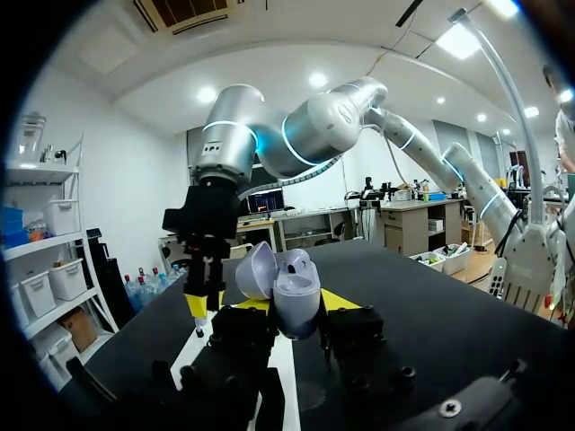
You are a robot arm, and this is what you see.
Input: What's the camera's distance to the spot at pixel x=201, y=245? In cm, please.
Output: Roughly 21.5 centimeters.
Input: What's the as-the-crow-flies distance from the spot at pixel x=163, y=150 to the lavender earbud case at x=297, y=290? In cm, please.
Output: Around 330.7 centimeters.
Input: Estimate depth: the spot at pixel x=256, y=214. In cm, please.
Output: That's 248.6 centimeters.
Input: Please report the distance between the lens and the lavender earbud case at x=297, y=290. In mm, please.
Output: Looks like 92 millimeters.
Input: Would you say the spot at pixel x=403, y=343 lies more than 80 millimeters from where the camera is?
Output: Yes
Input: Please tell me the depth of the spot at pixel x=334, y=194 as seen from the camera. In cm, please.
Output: Estimated at 265.9 centimeters.
